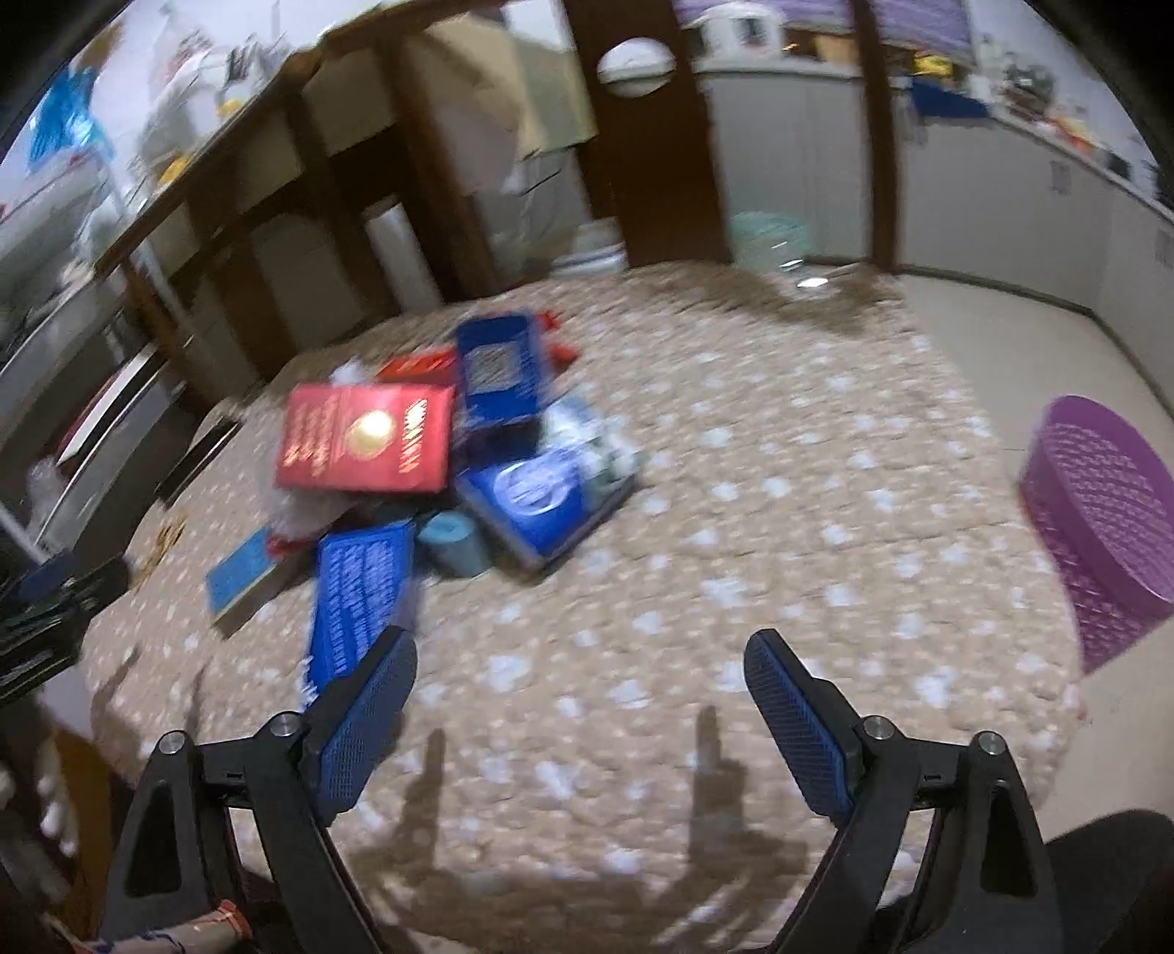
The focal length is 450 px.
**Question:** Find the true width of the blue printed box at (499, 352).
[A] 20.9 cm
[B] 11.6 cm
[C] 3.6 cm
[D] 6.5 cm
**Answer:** C

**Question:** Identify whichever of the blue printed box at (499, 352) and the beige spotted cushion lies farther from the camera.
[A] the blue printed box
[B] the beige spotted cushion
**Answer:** A

